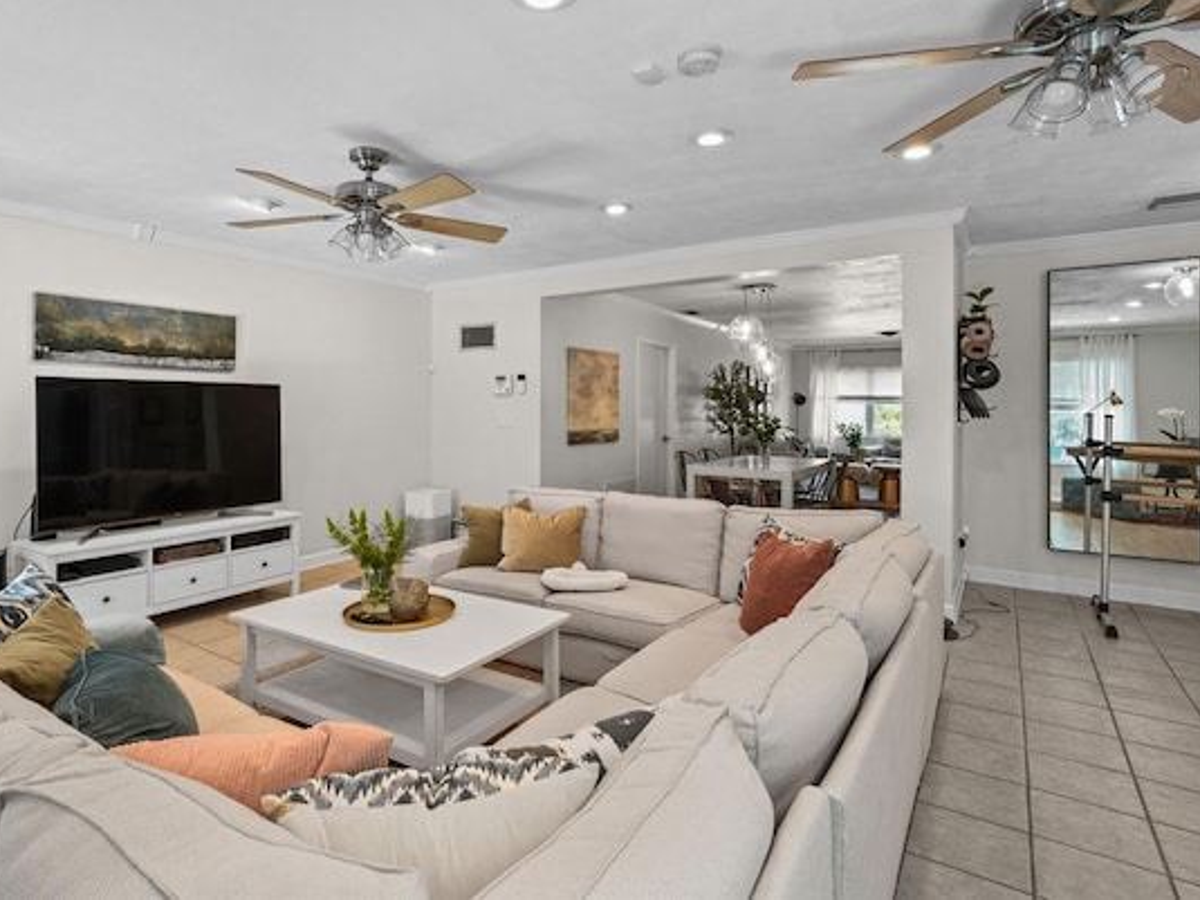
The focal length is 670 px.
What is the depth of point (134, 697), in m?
1.482
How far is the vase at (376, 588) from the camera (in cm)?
277.1
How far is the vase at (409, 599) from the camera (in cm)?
275.4
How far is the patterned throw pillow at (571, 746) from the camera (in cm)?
107.4
